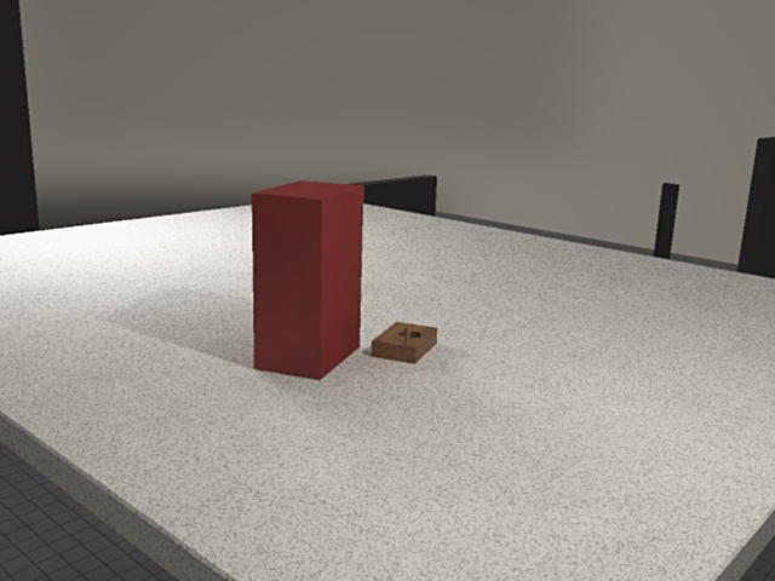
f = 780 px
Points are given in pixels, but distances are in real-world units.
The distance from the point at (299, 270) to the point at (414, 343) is 15.2 cm.
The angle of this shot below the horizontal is 16°.
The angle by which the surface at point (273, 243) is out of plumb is 0°.
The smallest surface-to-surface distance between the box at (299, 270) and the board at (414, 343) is 2.0 cm.
